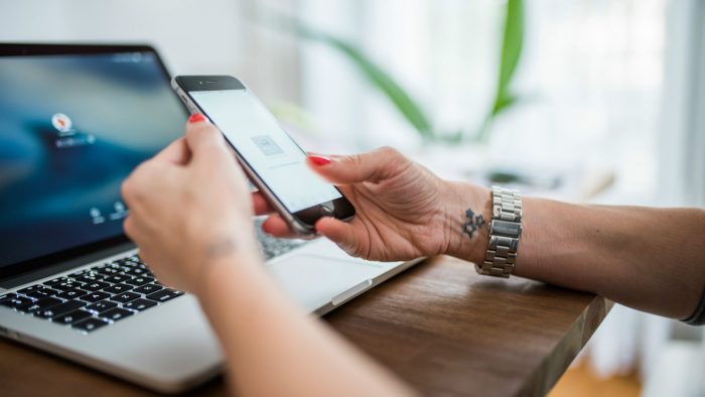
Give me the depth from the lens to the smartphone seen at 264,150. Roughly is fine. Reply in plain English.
498 millimeters or so.
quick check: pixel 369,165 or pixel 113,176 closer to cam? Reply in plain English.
Pixel 369,165 is closer to the camera.
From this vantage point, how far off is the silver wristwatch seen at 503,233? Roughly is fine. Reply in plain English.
Maybe 525 millimeters.
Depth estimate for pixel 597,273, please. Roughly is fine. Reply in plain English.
I'd say 506 millimeters.
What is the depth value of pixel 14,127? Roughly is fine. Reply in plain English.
About 542 millimeters.
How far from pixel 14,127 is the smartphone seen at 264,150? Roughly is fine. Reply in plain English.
Estimated: 176 millimeters.
